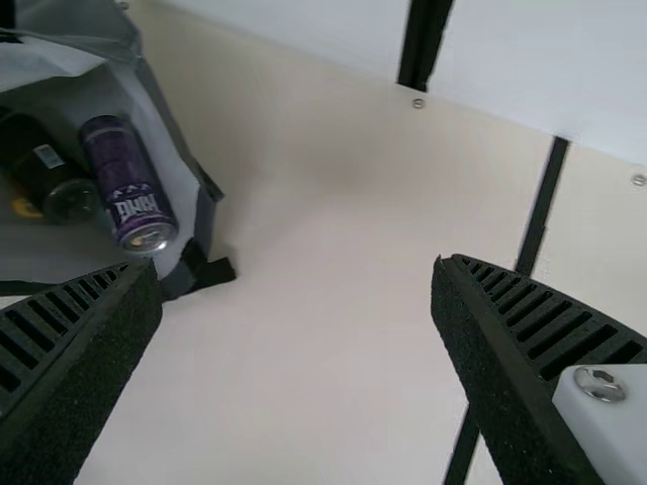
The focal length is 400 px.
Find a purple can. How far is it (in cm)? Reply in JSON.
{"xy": [137, 207], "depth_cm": 39.5}
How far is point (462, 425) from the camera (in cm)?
36.6
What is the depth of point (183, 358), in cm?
39.4
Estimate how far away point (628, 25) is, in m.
0.324
